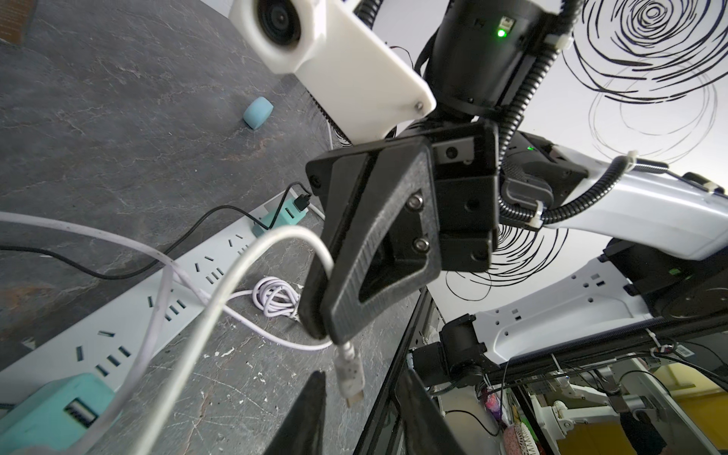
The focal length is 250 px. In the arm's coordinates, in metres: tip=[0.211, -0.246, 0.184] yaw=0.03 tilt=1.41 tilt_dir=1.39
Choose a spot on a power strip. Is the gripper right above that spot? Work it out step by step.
Power strip: pixel (97, 348)
Spot straight below the gripper: (146, 443)
Offset right in the picture ≈ -0.058 m
Offset up in the picture ≈ 0.030 m
Picture right, in the arm's axes = (cos(yaw), sin(yaw)) = (cos(0.03), sin(0.03)) = (1.000, 0.030)
Picture up, in the arm's axes = (-sin(yaw), cos(yaw)) = (-0.030, 1.000)
Move = offset right × picture right + offset up × picture up = -0.058 × (1.000, 0.030) + 0.030 × (-0.030, 1.000) = (-0.059, 0.028) m
Target = tip + move = (0.211, -0.246) + (-0.059, 0.028) = (0.152, -0.218) m
Distance to move = √((-0.059)² + 0.028²) = 0.065 m
Lined up (within 0.02 m)? 0.065 ≥ 0.02, so no
